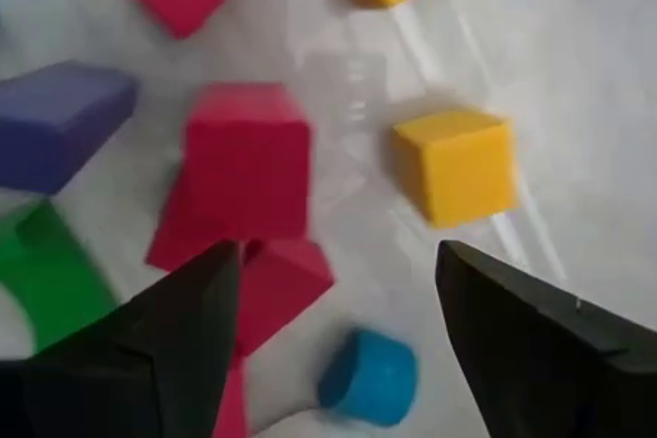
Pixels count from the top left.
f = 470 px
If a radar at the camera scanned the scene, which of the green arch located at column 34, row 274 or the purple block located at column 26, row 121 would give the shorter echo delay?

the purple block

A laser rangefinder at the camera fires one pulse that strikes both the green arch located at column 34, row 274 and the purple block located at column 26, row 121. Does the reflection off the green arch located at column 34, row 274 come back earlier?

no

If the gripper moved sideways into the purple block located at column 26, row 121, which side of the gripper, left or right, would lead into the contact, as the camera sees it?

left

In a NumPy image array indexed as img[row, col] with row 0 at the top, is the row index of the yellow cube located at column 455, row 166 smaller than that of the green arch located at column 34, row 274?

yes

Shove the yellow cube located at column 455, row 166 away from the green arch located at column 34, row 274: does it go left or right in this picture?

right

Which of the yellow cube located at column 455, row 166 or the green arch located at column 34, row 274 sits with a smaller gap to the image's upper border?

the yellow cube

